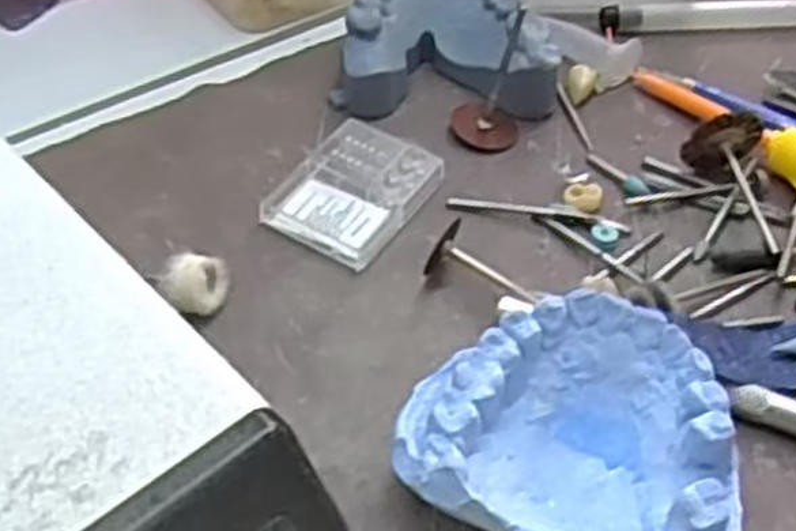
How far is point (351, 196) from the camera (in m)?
0.297
